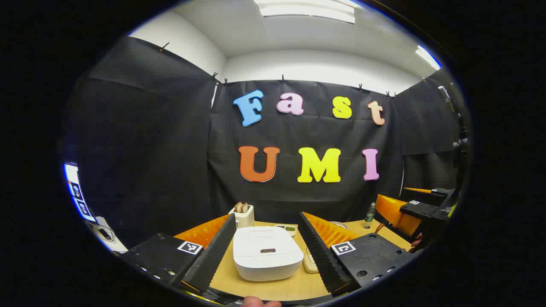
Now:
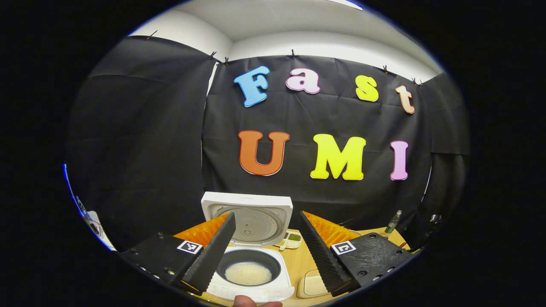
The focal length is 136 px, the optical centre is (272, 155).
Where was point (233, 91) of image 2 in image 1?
[233, 111]
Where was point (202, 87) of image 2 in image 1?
[206, 106]
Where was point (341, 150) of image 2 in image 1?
[321, 159]
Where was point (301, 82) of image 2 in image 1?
[288, 105]
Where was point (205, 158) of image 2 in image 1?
[210, 168]
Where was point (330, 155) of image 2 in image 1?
[312, 164]
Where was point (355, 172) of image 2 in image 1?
[333, 176]
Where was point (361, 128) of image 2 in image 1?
[336, 141]
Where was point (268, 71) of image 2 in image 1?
[262, 95]
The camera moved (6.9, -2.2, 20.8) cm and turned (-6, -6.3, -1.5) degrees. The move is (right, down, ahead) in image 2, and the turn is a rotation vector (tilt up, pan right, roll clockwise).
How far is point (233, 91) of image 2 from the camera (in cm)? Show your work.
Same point in image 1: (233, 111)
Lens distortion: too large to triangulate
Depth by eye: about 83.8 cm
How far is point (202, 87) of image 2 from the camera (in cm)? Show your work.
Same point in image 1: (206, 106)
Lens distortion: too large to triangulate
Depth by eye: about 76.2 cm
